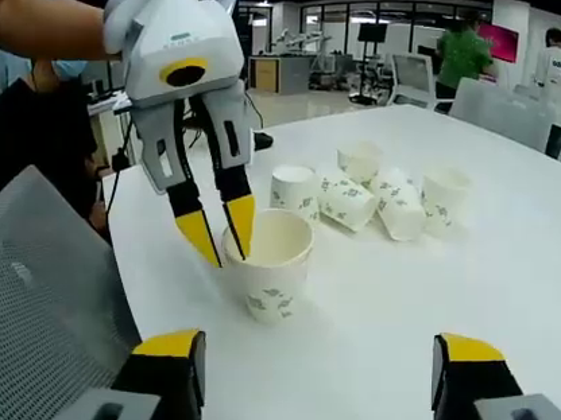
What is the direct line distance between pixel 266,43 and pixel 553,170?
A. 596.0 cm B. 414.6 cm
A
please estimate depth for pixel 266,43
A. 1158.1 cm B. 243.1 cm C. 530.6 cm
C
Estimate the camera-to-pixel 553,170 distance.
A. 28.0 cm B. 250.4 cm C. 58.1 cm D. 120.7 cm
C
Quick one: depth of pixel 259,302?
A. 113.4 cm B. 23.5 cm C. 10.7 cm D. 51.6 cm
B
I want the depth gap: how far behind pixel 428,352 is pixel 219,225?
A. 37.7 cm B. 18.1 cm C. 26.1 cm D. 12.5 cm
B
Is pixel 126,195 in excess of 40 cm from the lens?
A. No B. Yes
B
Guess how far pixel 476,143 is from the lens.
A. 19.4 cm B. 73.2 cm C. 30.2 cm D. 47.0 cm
B
